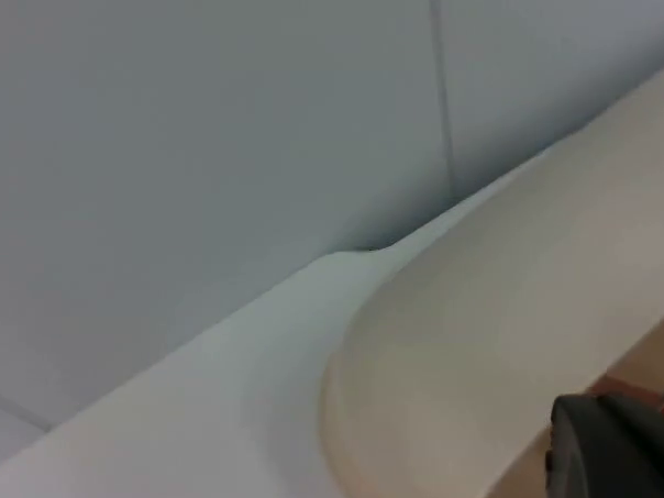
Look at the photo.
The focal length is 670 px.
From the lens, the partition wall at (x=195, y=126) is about 41cm away.
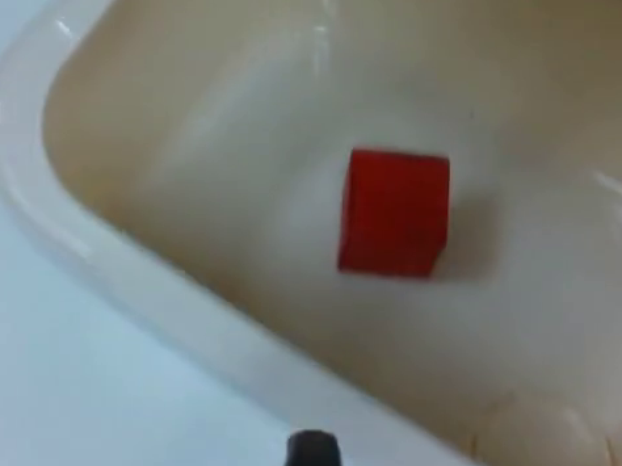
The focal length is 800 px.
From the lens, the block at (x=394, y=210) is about 39cm away.
